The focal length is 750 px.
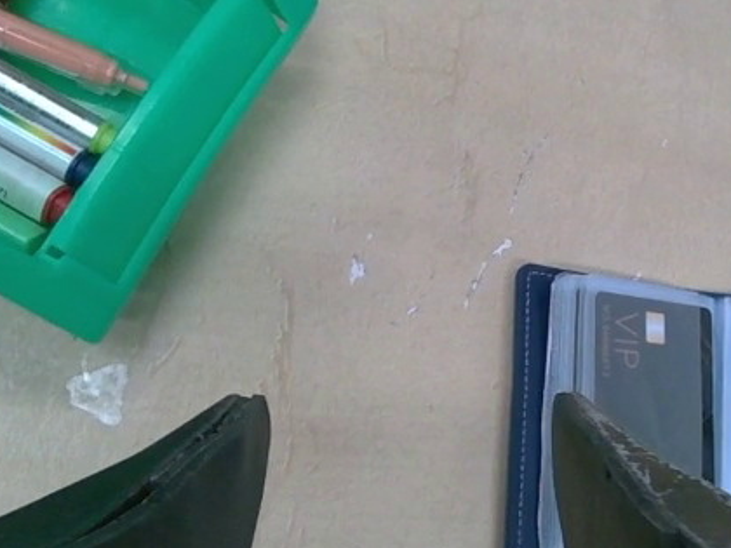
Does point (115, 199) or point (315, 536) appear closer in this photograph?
point (115, 199)

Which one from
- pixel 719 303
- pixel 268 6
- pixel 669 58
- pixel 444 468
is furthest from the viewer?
pixel 669 58

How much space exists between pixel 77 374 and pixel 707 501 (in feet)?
0.600

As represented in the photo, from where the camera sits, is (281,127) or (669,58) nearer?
(281,127)

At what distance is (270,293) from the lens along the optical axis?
24.0 cm

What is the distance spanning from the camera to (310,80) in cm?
25.6

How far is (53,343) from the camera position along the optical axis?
0.222 m

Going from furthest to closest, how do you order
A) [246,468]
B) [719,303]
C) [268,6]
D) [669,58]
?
[669,58] → [719,303] → [268,6] → [246,468]

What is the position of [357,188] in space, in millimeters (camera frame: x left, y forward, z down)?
(2, 253, -28)

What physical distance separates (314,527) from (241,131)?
127 millimetres

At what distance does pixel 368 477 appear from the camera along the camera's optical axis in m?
0.236

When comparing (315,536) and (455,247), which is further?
(455,247)

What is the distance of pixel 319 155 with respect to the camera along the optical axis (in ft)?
0.828

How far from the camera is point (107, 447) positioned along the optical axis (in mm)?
220

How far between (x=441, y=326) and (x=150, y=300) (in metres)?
0.092

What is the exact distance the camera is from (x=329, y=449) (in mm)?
235

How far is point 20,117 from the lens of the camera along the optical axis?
0.219m

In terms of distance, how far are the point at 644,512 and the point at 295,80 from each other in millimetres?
203

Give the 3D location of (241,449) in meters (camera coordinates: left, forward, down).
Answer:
(0.021, 0.128, 0.030)

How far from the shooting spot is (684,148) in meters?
0.291

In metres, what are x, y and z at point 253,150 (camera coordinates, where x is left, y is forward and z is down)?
(0.035, 0.247, -0.040)

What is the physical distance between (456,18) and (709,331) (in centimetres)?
14.9

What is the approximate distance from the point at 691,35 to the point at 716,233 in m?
0.086
